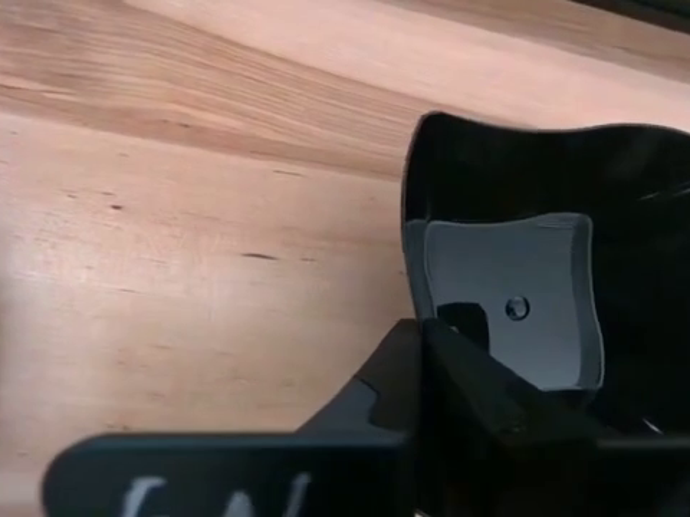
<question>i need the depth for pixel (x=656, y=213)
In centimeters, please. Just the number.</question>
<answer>12.0</answer>
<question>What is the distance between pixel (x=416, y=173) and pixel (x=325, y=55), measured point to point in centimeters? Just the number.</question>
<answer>4.0</answer>
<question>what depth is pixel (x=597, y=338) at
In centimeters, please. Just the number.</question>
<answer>12.9</answer>
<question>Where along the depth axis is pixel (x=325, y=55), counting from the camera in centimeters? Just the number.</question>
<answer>12.5</answer>
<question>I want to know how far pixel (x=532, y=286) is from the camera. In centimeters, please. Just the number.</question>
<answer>13.1</answer>
